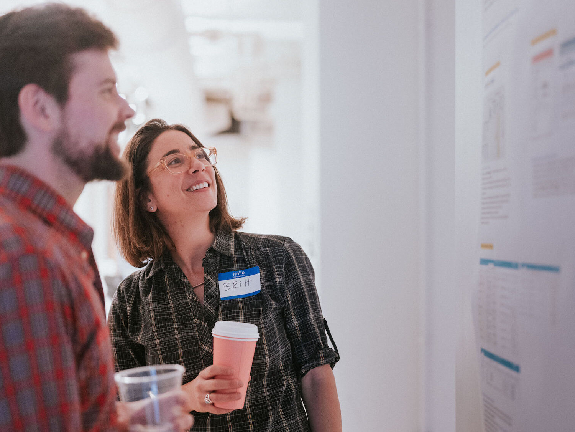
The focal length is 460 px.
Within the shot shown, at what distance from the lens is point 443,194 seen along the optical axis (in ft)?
8.33

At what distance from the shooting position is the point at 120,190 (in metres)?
1.69

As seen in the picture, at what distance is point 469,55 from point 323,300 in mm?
1802

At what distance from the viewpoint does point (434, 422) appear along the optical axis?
8.52ft

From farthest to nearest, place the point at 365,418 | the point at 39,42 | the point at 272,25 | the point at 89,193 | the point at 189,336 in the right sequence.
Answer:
the point at 89,193, the point at 272,25, the point at 365,418, the point at 189,336, the point at 39,42

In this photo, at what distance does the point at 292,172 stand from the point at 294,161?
0.72 ft

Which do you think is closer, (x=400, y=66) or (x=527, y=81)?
(x=527, y=81)

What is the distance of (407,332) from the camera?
2.73 metres

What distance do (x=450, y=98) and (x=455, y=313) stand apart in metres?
1.16

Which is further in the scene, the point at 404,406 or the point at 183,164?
the point at 404,406

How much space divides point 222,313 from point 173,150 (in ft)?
1.98

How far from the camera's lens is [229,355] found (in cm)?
114

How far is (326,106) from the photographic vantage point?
2.73 metres

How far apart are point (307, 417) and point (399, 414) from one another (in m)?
1.46

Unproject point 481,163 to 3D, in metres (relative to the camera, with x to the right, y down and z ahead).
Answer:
(0.47, -0.13, 1.10)

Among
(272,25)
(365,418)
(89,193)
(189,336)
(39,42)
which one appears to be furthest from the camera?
(89,193)

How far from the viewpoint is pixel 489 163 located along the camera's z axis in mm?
1042

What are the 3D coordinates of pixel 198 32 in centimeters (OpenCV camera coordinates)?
(-91, -190, 477)

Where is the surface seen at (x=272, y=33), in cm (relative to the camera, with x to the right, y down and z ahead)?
(-16, -205, 518)

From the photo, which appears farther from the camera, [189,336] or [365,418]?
[365,418]

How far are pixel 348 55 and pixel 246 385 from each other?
2131mm

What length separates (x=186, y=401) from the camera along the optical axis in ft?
2.67

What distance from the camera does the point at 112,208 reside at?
173 cm
